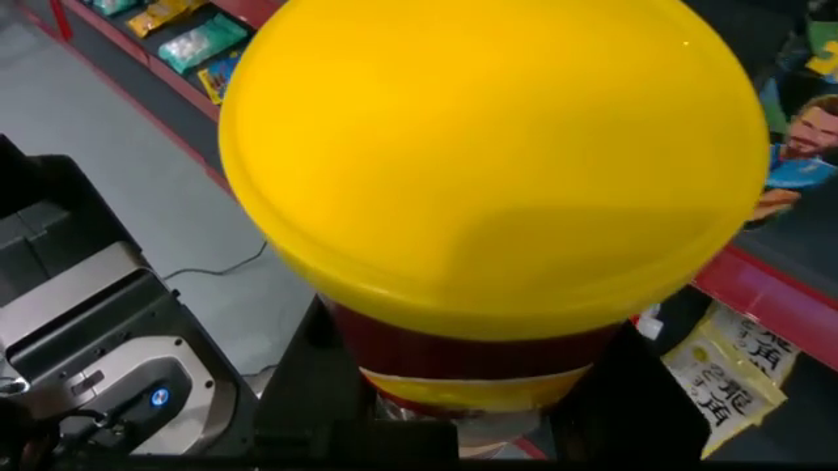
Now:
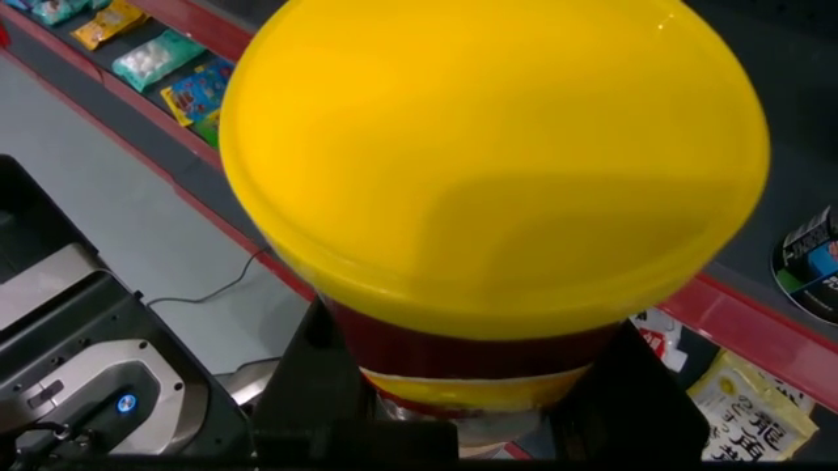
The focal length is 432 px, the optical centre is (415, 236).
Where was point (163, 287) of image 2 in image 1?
[187, 259]
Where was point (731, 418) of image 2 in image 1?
[700, 382]
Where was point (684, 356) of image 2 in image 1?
[659, 324]
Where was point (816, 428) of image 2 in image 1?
[785, 398]
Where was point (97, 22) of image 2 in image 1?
[148, 13]
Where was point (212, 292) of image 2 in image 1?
[233, 266]
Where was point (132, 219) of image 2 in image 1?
[167, 196]
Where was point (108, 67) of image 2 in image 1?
[154, 52]
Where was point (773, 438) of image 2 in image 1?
[740, 404]
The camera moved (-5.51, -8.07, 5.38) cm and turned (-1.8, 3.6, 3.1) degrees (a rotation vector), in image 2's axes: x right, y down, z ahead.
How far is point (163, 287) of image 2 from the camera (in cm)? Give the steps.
In image 1: (187, 259)
Lens distortion: small
Corrected for the turn = (187, 259) rotated by (1.8, -3.6, -3.1) degrees = (153, 259)
Parallax in y = 259 - 287 = -28 px
Pixels from centre = 259 - 236 = 23 px
Depth = (focal length * move down - pixels from centre * move ahead) / parallax = (432 * (-8.07) - 23 * 5.38) / (-28) = (-3486.24 - 123.74) / (-28) = -3609.98 / (-28) = 128.9 cm
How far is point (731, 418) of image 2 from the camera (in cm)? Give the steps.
In image 1: (700, 382)
Lens distortion: small
Corrected for the turn = (700, 382) rotated by (1.8, -3.6, -3.1) degrees = (667, 348)
Parallax in y = 348 - 418 = -70 px
Pixels from centre = 348 - 236 = 112 px
Depth = (focal length * move down - pixels from centre * move ahead) / parallax = (432 * (-8.07) - 112 * 5.38) / (-70) = (-3486.24 - 602.56) / (-70) = -4088.8 / (-70) = 58.4 cm
